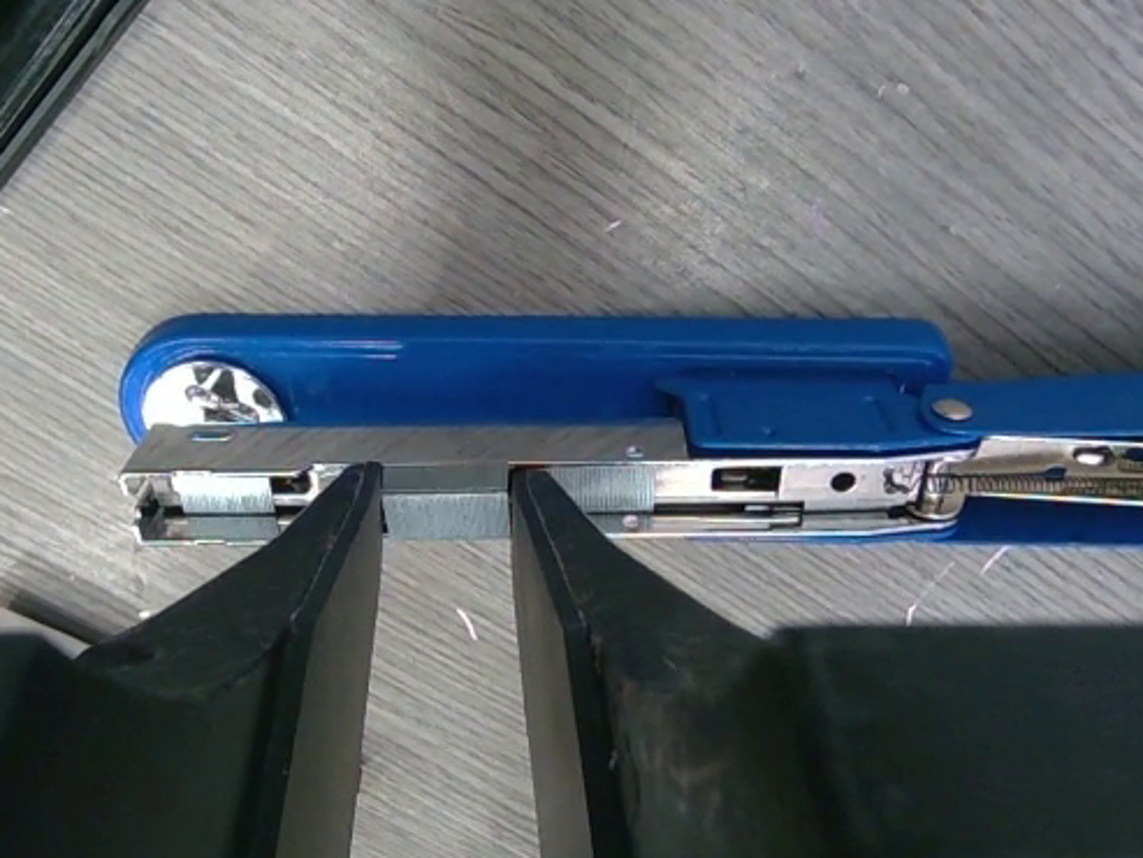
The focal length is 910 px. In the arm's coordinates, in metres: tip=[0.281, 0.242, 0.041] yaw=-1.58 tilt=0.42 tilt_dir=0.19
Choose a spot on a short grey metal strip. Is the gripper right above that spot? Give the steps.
Short grey metal strip: pixel (450, 509)
Where the gripper would land: (446, 475)
Error right in the picture ~ 0.000 m
Error up in the picture ~ -0.006 m
Picture right, in the arm's axes = (cos(yaw), sin(yaw)) = (cos(-1.58), sin(-1.58)) = (-0.009, -1.000)
Picture up, in the arm's axes = (-sin(yaw), cos(yaw)) = (1.000, -0.009)
Move = error right * picture right + error up * picture up = 0.000 * (-0.009, -1.000) + (-0.006) * (1.000, -0.009) = (-0.006, 0.000) m
New position = tip + move = (0.281, 0.242) + (-0.006, 0.000) = (0.275, 0.242) m
Length of the move = sqrt((-0.006)**2 + 0.000**2) = 0.006 m
Lined up (within 0.02 m)? 0.006 < 0.02, so yes
